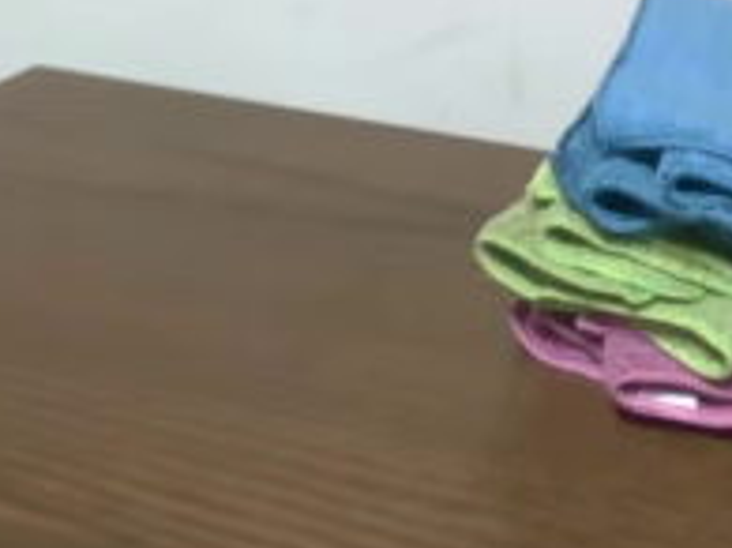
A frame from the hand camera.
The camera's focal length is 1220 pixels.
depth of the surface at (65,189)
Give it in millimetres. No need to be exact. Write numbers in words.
Six hundred thirty-five millimetres
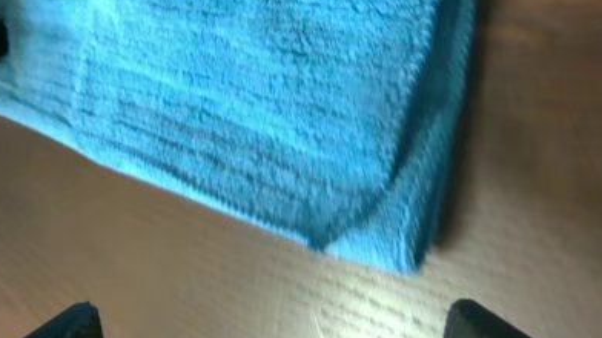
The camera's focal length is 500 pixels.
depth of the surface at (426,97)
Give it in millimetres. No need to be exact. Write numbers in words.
One hundred thirty-one millimetres
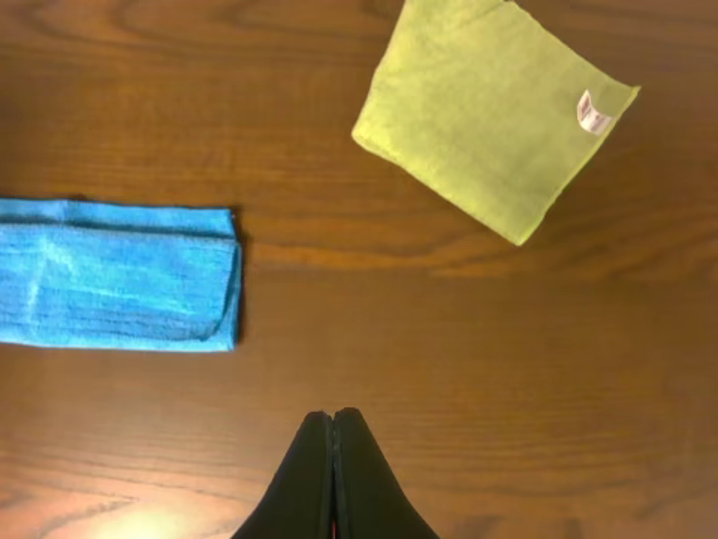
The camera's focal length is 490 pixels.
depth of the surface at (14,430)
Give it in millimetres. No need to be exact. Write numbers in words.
Three hundred sixty millimetres
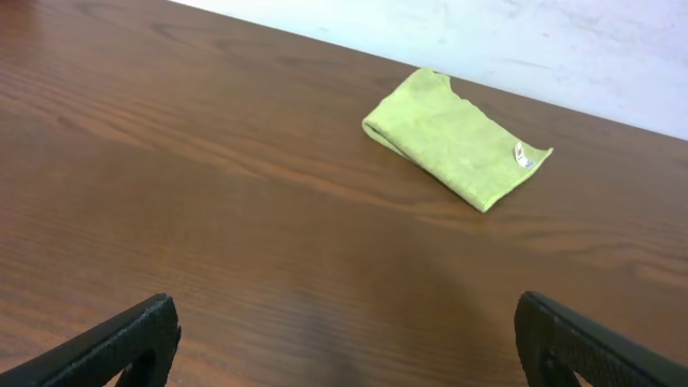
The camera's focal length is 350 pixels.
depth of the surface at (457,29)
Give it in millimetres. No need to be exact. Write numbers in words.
Five hundred forty-six millimetres
